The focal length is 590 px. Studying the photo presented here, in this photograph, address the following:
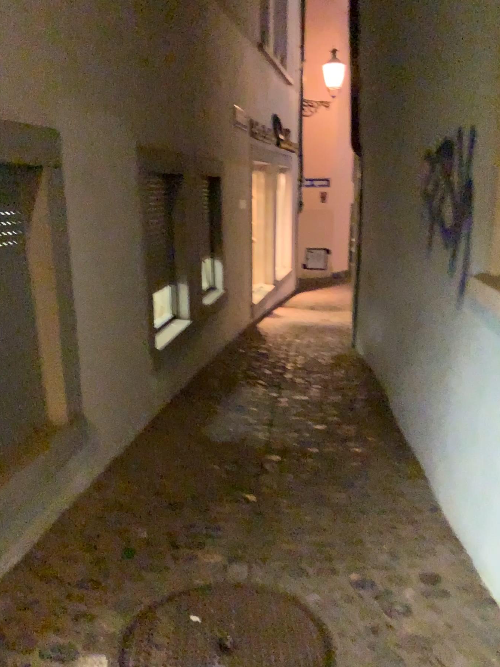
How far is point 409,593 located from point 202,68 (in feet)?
13.5

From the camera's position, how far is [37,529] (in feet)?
7.95

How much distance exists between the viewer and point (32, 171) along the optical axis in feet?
7.96

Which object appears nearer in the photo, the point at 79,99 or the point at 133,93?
the point at 79,99

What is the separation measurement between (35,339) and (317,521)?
1516 millimetres

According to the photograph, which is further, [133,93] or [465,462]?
[133,93]

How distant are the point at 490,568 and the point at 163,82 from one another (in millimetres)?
3306

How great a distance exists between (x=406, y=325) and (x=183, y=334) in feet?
5.41

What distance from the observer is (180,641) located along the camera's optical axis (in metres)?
1.99

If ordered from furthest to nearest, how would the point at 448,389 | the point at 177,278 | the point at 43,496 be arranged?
the point at 177,278 → the point at 448,389 → the point at 43,496

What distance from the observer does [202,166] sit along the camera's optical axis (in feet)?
16.2

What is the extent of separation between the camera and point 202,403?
4.47m

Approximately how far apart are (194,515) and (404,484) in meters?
1.12

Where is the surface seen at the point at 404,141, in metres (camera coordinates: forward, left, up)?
(4.19, -1.09, 1.36)

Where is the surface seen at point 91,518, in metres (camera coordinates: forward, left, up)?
(2.73, 0.73, -0.85)

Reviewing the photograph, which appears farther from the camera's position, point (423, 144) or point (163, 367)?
point (163, 367)

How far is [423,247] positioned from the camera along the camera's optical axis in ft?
11.9

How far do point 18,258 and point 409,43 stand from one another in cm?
289

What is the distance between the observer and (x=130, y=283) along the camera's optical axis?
3.39 meters

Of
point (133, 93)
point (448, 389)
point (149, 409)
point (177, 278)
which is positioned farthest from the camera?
point (177, 278)

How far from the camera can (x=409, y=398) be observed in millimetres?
3939

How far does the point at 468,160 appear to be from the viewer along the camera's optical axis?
2.65 m

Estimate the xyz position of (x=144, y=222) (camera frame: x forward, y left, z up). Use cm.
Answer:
(361, 65, 68)
